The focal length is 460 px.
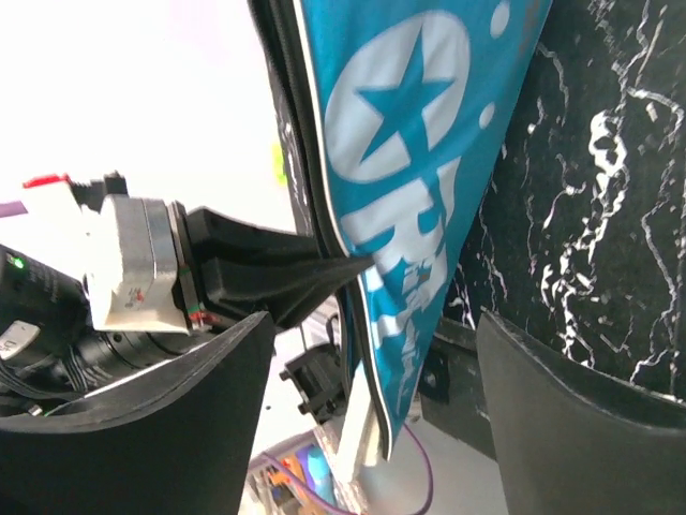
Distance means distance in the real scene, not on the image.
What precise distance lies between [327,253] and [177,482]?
222 millimetres

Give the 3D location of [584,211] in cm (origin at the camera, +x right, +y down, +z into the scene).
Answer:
(18.1, -3.4, 33.3)

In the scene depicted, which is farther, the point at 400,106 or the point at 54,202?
the point at 400,106

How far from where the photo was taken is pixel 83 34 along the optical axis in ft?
2.127

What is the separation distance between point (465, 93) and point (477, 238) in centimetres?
18.2

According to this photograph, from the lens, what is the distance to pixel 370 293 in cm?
34.7

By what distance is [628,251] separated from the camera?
310 mm

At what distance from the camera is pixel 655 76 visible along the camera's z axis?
10.58 inches

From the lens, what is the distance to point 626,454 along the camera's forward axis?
0.058 m

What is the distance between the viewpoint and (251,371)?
0.417 feet

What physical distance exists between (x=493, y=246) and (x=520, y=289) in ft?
0.152

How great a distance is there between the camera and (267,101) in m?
0.792

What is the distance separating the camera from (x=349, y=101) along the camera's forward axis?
0.225 m

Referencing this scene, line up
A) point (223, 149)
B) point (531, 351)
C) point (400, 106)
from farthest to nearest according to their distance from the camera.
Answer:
point (223, 149) → point (400, 106) → point (531, 351)

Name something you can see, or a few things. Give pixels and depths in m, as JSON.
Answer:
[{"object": "white handle", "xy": [353, 426], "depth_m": 0.480}]

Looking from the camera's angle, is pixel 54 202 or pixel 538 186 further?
pixel 538 186

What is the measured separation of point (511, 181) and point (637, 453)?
0.355 m

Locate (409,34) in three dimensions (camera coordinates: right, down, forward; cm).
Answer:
(3.3, -10.9, 22.5)
